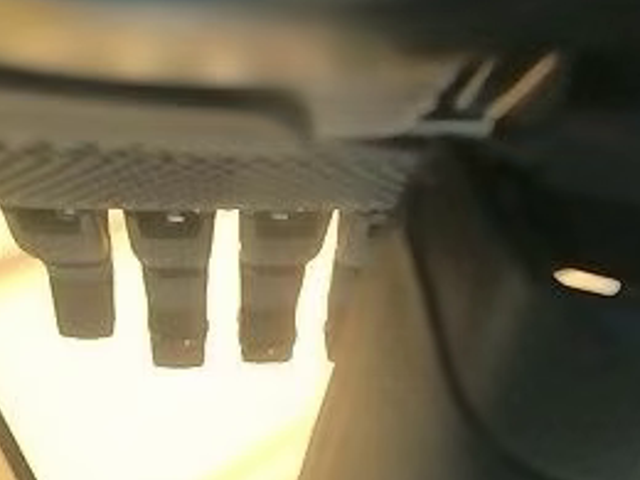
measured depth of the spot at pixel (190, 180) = 8.1 centimetres
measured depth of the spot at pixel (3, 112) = 6.6 centimetres
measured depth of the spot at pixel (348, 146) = 7.0 centimetres
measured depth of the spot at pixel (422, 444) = 6.0 centimetres
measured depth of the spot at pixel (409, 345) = 6.1 centimetres
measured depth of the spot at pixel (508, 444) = 5.6 centimetres
